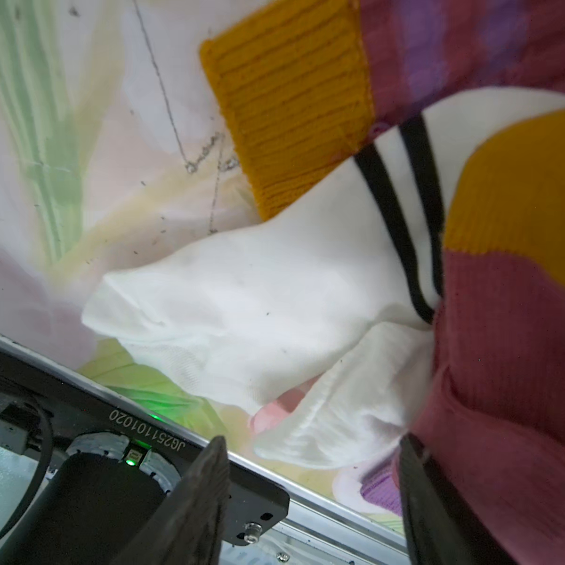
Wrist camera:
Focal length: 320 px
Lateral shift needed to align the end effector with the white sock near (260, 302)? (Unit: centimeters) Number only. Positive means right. -2.1
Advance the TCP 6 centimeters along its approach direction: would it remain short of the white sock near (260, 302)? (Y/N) N
